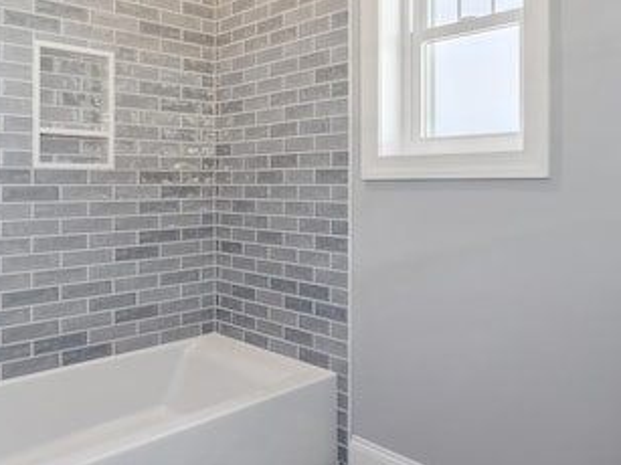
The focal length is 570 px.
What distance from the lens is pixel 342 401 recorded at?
2.35 metres

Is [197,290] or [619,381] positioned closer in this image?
[619,381]

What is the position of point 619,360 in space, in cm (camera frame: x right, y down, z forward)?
(84, 35, 147)

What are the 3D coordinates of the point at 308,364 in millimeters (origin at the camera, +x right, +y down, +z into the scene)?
(11, 550, 2483)

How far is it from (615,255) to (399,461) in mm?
1145

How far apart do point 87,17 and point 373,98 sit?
1.28 metres

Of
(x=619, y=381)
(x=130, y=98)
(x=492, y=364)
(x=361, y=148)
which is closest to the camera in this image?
(x=619, y=381)

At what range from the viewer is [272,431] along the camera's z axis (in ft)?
7.10

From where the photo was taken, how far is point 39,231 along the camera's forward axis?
2465 millimetres

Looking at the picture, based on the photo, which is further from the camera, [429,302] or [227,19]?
[227,19]

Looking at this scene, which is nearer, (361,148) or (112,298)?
(361,148)

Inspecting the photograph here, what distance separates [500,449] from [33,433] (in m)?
1.80

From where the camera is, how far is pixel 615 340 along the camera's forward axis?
1474 millimetres

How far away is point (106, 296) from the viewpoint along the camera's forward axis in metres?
2.66

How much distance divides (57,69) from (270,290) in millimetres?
1266

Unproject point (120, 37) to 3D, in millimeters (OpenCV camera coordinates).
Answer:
(-808, -861, 2576)

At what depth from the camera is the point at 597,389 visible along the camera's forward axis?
153cm

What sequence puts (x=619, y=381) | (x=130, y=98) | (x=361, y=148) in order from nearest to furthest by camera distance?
(x=619, y=381)
(x=361, y=148)
(x=130, y=98)

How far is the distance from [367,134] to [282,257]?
0.73 metres

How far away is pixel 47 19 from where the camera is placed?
239cm

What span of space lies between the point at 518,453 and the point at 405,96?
4.25ft

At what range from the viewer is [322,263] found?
2379 mm

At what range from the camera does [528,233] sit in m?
1.65
